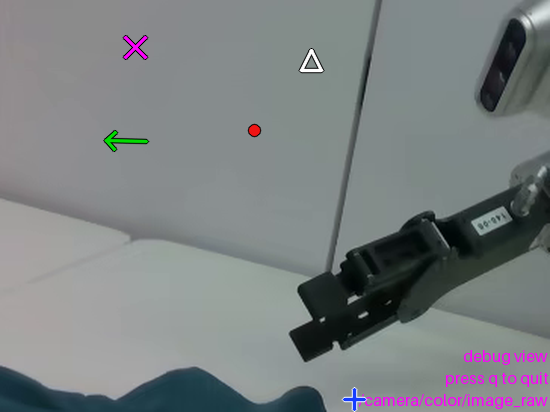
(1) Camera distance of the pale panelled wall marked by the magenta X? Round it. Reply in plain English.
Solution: The estimated depth of the pale panelled wall marked by the magenta X from the camera is 86 cm.
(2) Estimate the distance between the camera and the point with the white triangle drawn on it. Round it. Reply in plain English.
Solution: The range from the camera to the point with the white triangle drawn on it is 81 cm.
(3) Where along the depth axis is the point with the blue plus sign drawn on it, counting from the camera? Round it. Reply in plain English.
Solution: Seen from the camera, the point with the blue plus sign drawn on it lies at a depth of 59 cm.
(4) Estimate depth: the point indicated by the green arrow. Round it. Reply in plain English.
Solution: Seen from the camera, the point indicated by the green arrow lies at a depth of 89 cm.
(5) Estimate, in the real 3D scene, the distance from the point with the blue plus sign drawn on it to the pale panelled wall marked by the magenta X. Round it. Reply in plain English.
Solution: A string stretched from the point with the blue plus sign drawn on it to the pale panelled wall marked by the magenta X would measure 42 cm.
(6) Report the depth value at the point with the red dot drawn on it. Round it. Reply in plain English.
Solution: As far as I can tell, the point with the red dot drawn on it is 84 cm from the camera.
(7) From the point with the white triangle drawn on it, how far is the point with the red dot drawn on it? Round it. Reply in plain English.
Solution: distance from the point with the white triangle drawn on it to the point with the red dot drawn on it is roughly 8 cm
